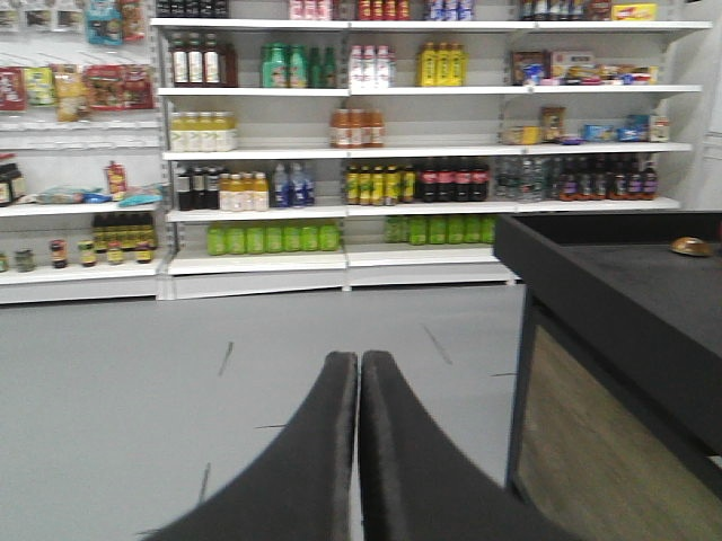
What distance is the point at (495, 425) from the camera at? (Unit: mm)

1773 millimeters from the camera.

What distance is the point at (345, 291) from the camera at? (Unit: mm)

2864 millimeters from the camera.

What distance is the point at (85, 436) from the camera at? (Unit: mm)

1693 millimeters from the camera.

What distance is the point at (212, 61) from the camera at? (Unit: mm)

2575 millimeters from the camera.

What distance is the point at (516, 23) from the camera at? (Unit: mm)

2681 millimeters from the camera.

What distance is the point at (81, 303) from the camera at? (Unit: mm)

2720 millimeters from the camera.

